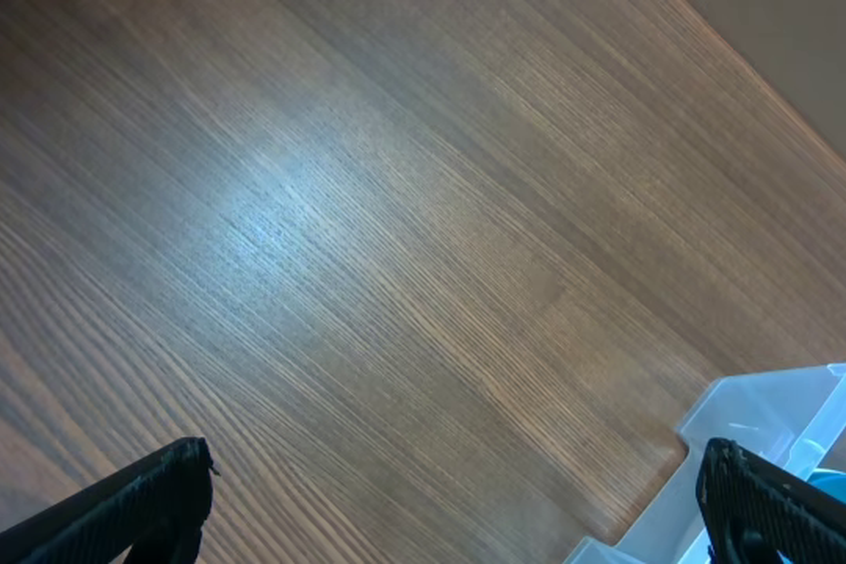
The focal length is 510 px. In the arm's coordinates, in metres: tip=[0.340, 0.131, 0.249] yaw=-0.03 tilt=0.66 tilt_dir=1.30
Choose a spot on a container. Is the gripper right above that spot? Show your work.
Container: pixel (821, 404)
Where the gripper would land: (386, 399)
Gap right in the image: about 0.219 m
Gap up in the image: about 0.002 m
Image right, in the arm's axes = (cos(yaw), sin(yaw)) = (cos(-0.03), sin(-0.03)) = (1.000, -0.030)
Image up, in the arm's axes = (-sin(yaw), cos(yaw)) = (0.030, 1.000)
Move = gap right * image right + gap up * image up = 0.219 * (1.000, -0.030) + 0.002 * (0.030, 1.000) = (0.219, -0.005) m
Target = tip + move = (0.340, 0.131) + (0.219, -0.005) = (0.559, 0.126) m
Length of the move = sqrt(0.219^2 + (-0.005)^2) = 0.219 m
Lined up (within 0.02 m)? 0.219 >= 0.02, so no
